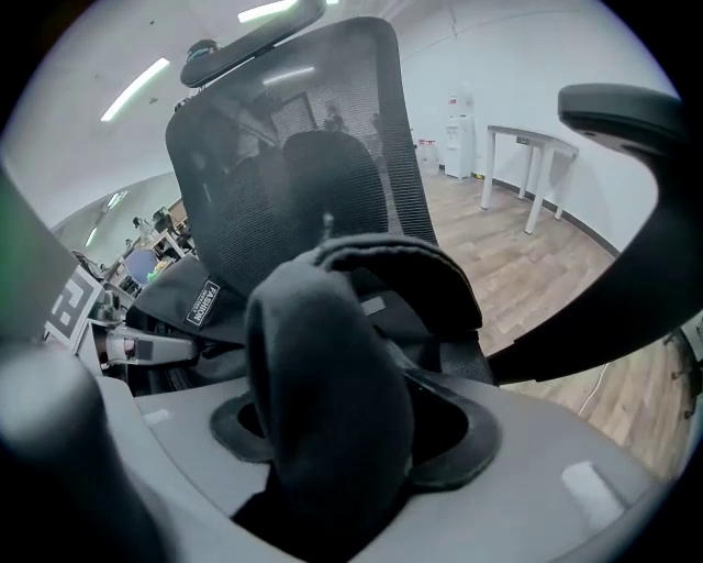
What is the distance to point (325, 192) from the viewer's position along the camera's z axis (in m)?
0.23

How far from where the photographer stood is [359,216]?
0.764 ft

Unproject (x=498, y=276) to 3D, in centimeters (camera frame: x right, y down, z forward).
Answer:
(80.7, -3.7, 72.9)

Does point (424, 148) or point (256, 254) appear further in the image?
point (424, 148)

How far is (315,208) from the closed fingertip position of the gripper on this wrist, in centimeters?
21.2

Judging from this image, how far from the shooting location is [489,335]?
1.841 ft

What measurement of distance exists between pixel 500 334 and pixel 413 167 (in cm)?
75.4

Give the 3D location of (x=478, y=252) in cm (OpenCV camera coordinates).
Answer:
(79.6, -19.3, 87.3)

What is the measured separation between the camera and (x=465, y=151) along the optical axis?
1.62m

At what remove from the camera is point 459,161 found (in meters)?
1.71

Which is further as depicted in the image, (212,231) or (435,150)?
(435,150)

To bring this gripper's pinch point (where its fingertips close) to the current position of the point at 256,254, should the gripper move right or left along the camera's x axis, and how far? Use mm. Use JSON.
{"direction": "left", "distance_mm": 154}

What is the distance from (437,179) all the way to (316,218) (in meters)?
2.56

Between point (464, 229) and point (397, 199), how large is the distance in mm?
1180

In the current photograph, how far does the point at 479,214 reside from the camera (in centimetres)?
115.4

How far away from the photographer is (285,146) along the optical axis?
199mm

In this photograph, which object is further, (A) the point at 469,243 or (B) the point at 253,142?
(A) the point at 469,243

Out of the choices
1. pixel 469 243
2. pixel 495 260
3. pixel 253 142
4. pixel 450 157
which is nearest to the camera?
pixel 253 142

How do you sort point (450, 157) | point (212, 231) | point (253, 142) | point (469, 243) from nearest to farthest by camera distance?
point (253, 142) < point (212, 231) < point (469, 243) < point (450, 157)

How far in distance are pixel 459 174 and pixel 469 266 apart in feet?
6.45

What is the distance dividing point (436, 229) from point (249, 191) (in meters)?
1.24

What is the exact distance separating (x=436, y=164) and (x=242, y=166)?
10.025 ft

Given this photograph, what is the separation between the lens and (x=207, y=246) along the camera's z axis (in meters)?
0.26

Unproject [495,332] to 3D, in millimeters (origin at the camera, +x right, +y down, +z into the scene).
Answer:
(623, 210, 560)

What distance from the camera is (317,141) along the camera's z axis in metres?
0.20

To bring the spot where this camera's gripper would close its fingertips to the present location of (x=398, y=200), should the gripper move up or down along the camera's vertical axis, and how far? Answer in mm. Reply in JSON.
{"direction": "up", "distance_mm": 172}

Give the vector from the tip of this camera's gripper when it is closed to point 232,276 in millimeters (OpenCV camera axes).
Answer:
(-217, -66, 171)
